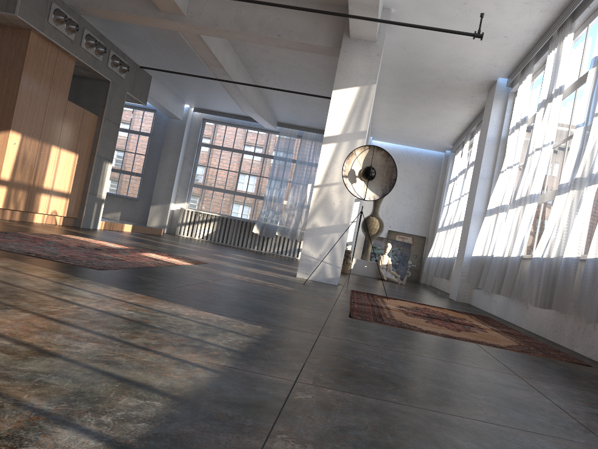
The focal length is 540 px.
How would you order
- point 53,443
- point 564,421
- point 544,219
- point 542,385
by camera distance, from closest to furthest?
1. point 53,443
2. point 564,421
3. point 542,385
4. point 544,219

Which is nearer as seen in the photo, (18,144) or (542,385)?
(542,385)

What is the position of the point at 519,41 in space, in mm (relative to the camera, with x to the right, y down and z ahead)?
(3198, -2666, 7759)

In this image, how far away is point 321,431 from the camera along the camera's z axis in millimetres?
1422

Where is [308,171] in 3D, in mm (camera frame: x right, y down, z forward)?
(298, -1619, 16434)

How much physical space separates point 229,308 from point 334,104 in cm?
492

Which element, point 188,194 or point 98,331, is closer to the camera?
point 98,331

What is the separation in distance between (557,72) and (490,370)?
17.2 ft

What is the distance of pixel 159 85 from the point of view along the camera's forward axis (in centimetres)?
1462

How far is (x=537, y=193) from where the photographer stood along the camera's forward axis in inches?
250

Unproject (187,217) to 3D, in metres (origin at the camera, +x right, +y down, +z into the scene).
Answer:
(-3.40, -0.21, 16.64)

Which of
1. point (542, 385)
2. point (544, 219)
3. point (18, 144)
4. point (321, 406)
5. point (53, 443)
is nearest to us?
point (53, 443)

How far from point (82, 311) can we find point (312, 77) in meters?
9.76

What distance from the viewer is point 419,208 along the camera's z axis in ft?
53.1

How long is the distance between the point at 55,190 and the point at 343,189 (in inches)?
192

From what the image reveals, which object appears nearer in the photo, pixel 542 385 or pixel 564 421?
pixel 564 421

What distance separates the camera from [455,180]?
1368 cm

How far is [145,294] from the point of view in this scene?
10.7 ft

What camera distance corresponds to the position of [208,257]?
822 cm

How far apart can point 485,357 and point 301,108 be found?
11679 millimetres

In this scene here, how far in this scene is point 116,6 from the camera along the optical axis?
8253 millimetres

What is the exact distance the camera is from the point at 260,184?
1676 cm

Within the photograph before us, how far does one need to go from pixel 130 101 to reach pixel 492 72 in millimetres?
7242
